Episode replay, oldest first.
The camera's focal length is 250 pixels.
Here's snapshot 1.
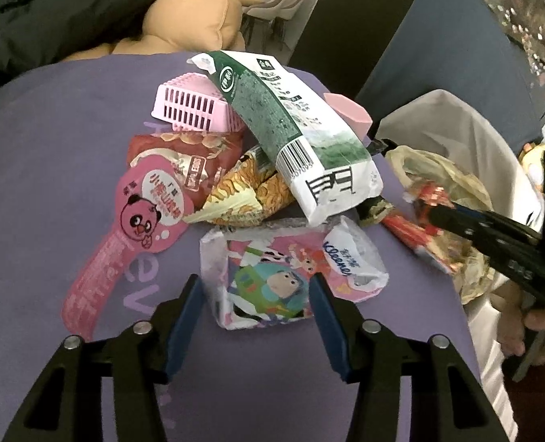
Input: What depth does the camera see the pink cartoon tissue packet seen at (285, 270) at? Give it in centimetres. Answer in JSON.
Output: {"answer_cm": 13.6}
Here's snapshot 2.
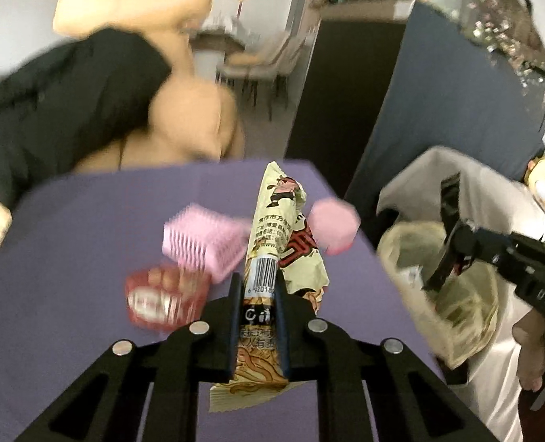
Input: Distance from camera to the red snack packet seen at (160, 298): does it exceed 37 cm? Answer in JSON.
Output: {"answer": false}
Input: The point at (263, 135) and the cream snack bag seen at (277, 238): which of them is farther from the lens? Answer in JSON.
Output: {"answer": "point at (263, 135)"}
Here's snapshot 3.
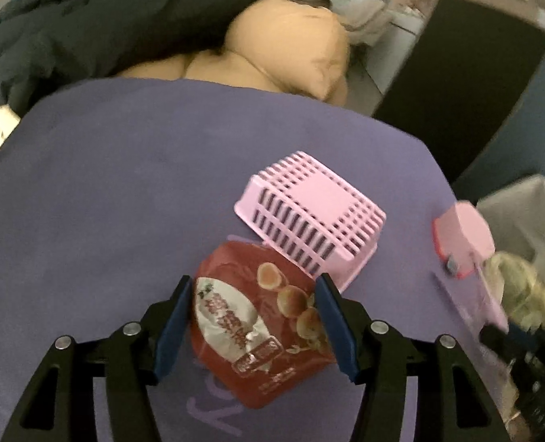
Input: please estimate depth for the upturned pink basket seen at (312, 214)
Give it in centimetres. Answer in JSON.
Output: {"answer_cm": 12.3}
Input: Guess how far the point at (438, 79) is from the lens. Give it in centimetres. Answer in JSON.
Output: {"answer_cm": 40.6}
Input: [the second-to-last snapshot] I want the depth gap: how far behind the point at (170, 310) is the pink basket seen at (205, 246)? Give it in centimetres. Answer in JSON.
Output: {"answer_cm": 3.7}
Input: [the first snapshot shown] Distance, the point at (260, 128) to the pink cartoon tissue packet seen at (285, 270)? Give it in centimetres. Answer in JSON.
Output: {"answer_cm": 8.3}
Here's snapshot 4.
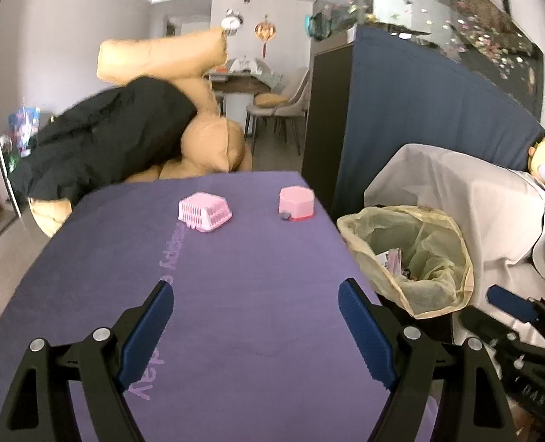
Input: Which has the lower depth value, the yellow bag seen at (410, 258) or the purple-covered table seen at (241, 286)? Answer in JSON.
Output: {"answer": "purple-covered table"}
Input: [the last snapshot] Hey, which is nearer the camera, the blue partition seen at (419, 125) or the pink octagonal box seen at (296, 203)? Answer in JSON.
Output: {"answer": "pink octagonal box"}
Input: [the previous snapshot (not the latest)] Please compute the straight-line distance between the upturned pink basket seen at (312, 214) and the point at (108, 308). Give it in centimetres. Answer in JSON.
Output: {"answer_cm": 11.6}
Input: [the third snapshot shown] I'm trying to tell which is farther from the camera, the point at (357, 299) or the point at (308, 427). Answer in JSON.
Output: {"answer": "point at (357, 299)"}
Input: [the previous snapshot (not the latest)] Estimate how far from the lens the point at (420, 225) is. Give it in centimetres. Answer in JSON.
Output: {"answer_cm": 19.6}
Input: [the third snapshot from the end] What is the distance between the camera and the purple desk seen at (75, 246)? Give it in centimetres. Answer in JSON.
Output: {"answer_cm": 22.8}
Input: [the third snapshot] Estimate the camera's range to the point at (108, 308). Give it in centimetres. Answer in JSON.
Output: {"answer_cm": 10.1}
